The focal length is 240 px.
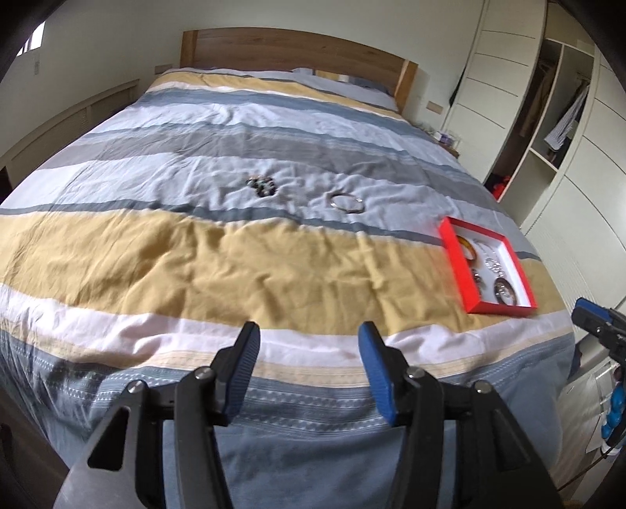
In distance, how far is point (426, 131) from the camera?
1738 mm

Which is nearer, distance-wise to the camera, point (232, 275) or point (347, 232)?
point (232, 275)

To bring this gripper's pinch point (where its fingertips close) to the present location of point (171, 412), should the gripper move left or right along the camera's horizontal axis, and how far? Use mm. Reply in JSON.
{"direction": "left", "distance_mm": 46}

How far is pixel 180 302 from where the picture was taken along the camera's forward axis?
0.752 feet

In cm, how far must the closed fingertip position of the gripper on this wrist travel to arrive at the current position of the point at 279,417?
11.0

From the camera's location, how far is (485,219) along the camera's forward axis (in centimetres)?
54.0

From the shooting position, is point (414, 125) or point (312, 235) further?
point (414, 125)

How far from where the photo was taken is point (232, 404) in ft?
0.22

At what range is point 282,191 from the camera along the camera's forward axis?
1.343 feet

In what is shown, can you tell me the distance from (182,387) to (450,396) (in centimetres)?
9.1

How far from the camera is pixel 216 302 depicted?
0.24m

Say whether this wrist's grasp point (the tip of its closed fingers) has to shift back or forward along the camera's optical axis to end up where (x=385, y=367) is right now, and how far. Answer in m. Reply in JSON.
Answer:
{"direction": "back", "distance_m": 0.052}

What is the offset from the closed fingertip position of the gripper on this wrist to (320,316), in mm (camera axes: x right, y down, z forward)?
(12, 23, 129)

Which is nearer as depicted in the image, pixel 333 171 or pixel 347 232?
pixel 347 232

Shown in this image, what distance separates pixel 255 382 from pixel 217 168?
15.57 inches

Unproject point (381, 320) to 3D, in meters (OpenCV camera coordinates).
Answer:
(0.087, 0.068, 0.278)

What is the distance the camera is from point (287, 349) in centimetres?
22.4

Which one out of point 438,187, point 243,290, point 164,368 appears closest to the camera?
point 164,368

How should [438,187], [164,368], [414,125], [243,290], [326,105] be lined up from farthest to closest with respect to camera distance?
1. [414,125]
2. [326,105]
3. [438,187]
4. [243,290]
5. [164,368]

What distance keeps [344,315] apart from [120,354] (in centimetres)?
25.0

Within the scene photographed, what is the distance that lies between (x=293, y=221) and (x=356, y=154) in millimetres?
376

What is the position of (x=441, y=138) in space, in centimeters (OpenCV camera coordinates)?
(110.3, -104.9, 160.5)

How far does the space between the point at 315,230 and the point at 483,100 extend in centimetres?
202.2

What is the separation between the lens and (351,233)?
374mm

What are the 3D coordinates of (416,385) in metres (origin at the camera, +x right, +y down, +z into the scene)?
(0.035, 0.040, 0.067)

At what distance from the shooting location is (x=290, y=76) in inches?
47.93

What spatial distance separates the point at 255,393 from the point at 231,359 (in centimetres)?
12.4
